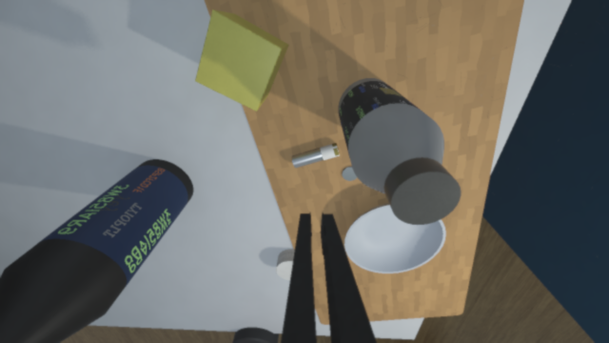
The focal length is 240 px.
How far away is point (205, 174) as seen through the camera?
283 mm

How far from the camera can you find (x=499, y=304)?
5.787ft

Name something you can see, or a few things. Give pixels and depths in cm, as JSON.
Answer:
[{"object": "cube", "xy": [240, 59], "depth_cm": 16.9}, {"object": "cylinder", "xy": [284, 264], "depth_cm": 32.6}, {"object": "bottle", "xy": [397, 151], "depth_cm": 11.9}, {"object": "coin", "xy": [348, 173], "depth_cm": 27.0}, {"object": "bowl", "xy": [391, 241], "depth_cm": 31.9}, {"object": "battery", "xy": [315, 155], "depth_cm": 24.7}]

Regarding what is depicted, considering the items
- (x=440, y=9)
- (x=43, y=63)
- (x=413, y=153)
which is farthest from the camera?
(x=43, y=63)

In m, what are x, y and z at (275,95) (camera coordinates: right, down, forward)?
(-0.028, -0.074, 0.230)

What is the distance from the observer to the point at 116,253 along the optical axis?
0.602ft

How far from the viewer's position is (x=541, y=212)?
573 millimetres

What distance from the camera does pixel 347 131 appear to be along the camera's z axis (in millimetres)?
165

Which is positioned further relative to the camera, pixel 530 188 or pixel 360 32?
pixel 530 188

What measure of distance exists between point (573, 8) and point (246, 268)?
33.35 inches

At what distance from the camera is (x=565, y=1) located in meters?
0.185

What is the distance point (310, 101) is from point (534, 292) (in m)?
2.362

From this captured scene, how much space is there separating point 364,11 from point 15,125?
1.251 feet

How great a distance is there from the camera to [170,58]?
8.61 inches

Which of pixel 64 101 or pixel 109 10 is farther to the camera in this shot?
pixel 64 101

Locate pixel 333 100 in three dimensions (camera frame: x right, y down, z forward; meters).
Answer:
(0.028, -0.069, 0.230)

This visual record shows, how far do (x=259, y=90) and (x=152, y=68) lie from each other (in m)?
0.123

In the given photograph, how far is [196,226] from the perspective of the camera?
0.328 metres
